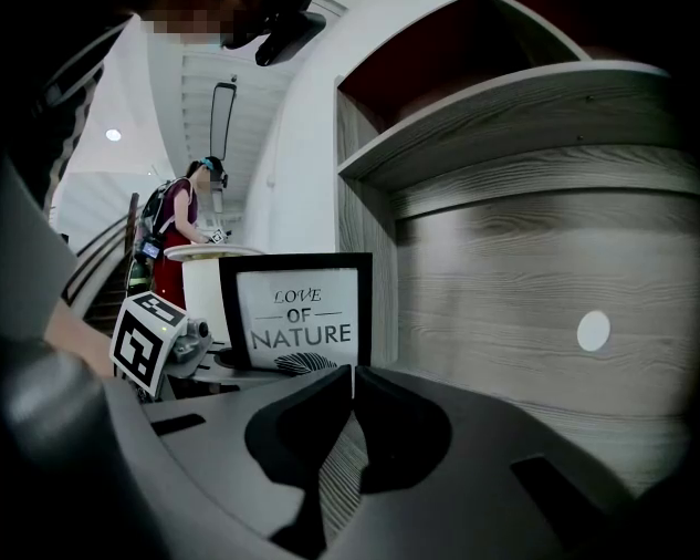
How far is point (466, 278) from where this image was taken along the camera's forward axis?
225 millimetres

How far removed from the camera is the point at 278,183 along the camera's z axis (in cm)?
101.4

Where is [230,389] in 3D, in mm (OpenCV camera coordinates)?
(-114, 103, 121)

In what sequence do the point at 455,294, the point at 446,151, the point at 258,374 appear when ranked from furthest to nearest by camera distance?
the point at 455,294, the point at 446,151, the point at 258,374

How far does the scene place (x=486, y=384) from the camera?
0.194m

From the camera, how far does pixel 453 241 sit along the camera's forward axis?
0.771ft

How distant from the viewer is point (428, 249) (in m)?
0.271

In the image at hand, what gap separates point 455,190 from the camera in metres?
0.217

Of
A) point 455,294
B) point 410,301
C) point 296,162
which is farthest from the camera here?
point 296,162

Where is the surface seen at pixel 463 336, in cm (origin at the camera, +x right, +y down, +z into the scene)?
(18.3, 9.2, 22.9)

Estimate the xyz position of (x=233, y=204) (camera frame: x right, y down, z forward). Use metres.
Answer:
(-2.905, -1.902, 3.469)

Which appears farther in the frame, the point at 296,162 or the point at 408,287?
the point at 296,162

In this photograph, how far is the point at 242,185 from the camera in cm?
282.4

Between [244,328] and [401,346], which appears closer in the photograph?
[244,328]

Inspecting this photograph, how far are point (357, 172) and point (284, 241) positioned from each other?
2.570 ft

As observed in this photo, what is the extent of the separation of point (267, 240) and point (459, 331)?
56.39 inches

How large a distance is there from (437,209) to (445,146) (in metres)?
0.107

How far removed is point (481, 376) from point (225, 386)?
344 mm

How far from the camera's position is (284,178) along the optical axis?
0.895m

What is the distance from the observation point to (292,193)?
2.579 feet

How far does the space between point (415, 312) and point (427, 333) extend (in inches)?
1.77

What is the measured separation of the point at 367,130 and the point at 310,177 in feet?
1.400

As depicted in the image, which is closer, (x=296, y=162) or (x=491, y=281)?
(x=491, y=281)
